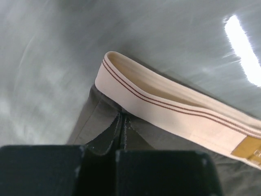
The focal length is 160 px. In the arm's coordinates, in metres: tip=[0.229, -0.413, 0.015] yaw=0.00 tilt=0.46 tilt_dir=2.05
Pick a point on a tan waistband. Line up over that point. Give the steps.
Tan waistband: pixel (171, 108)
Going straight down, the gripper lands at: (123, 117)
Offset right in the picture ~ 0.042 m
Offset up in the picture ~ 0.019 m
Picture right, in the arm's axes = (cos(yaw), sin(yaw)) = (cos(0.00), sin(0.00)) = (1.000, 0.000)
Picture up, in the arm's axes = (-sin(yaw), cos(yaw)) = (0.000, 1.000)
Move = offset right * picture right + offset up * picture up = 0.042 * (1.000, 0.000) + 0.019 * (0.000, 1.000) = (0.042, 0.019) m
New position = tip + move = (0.229, -0.413) + (0.042, 0.019) = (0.271, -0.394) m
Length of the move = sqrt(0.042**2 + 0.019**2) = 0.046 m
Lined up to begin with (within 0.02 m)? 0.046 >= 0.02, so no
